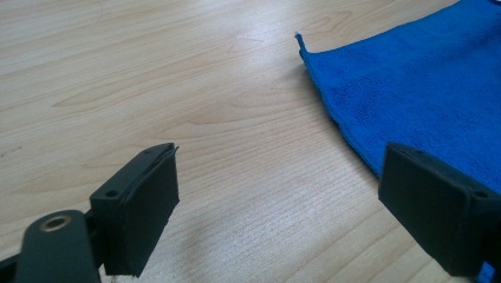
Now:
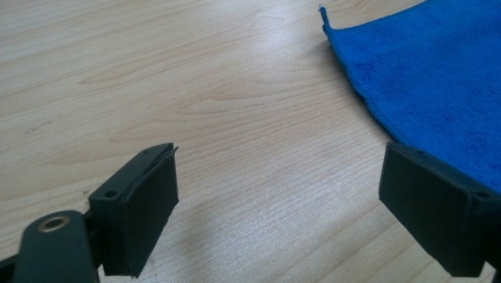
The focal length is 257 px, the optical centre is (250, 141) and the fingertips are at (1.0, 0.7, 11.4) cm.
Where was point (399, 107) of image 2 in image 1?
[372, 132]
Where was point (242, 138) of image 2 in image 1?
[219, 164]
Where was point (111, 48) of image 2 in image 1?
[88, 69]
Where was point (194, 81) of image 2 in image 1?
[172, 105]
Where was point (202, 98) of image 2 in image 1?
[180, 122]
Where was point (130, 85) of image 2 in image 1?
[107, 108]
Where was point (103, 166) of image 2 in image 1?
[75, 194]
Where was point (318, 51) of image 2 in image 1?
[295, 74]
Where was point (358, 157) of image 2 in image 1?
[331, 183]
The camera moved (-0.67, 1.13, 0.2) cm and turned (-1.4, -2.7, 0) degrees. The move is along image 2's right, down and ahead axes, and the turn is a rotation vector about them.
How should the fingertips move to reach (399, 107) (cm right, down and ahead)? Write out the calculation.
Same point in image 1: (372, 132)
Lens distortion: small
With the camera's turn undone = (372, 132) rotated by (1.4, 2.7, 0) degrees = (387, 125)
Parallax in y = 125 - 107 = 18 px
Pixels from centre = 125 - 141 = -16 px
Depth = (focal length * move down - pixels from centre * move ahead) / parallax = (257 * 1.13 - (-16) * 0.2) / 18 = (290.41 - (-3.2)) / 18 = 293.61 / 18 = 16.3 cm
Right of the camera = (x - centre x) * depth / focal length = (399 - 250) * 16.3 / 257 = 9.5 cm
Down from the camera = (y - centre y) * depth / focal length = (107 - 141) * 16.3 / 257 = -2.2 cm
From the fingertips = (right, down, depth) - fingertips = (9.5, -2.2, 16.3) - (1.0, 0.7, 11.4) = (8.5, -2.9, 4.9) cm
If I closed now, would that point be between the fingertips? no
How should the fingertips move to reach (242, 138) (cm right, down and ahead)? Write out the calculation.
Same point in image 1: (219, 164)
Lens distortion: small
With the camera's turn undone = (219, 164) rotated by (1.4, 2.7, 0) degrees = (231, 158)
Parallax in y = 158 - 138 = 20 px
Pixels from centre = 158 - 141 = 17 px
Depth = (focal length * move down - pixels from centre * move ahead) / parallax = (257 * 1.13 - 17 * 0.2) / 20 = (290.41 - 3.4) / 20 = 287.01 / 20 = 14.4 cm
Right of the camera = (x - centre x) * depth / focal length = (242 - 250) * 14.4 / 257 = -0.4 cm
Down from the camera = (y - centre y) * depth / focal length = (138 - 141) * 14.4 / 257 = -0.2 cm
From the fingertips = (right, down, depth) - fingertips = (-0.4, -0.2, 14.4) - (1.0, 0.7, 11.4) = (-1.4, -0.9, 3.0) cm
If I closed now, would that point be between the fingertips? no
